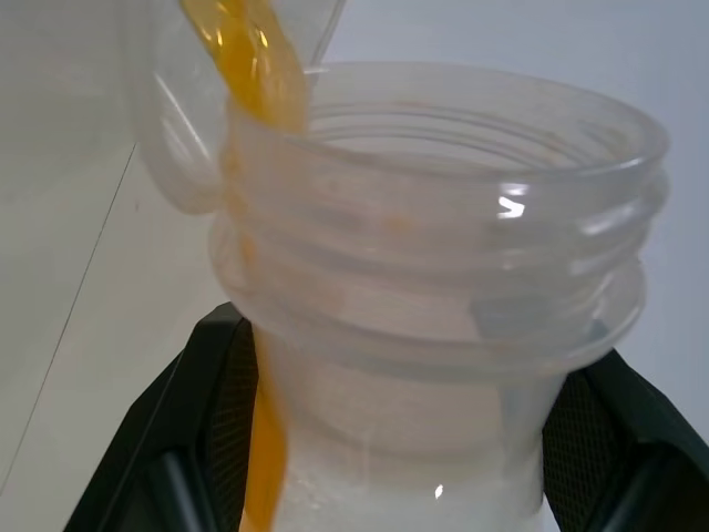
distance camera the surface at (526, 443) 77 mm
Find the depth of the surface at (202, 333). 74 mm
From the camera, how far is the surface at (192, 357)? 69 mm
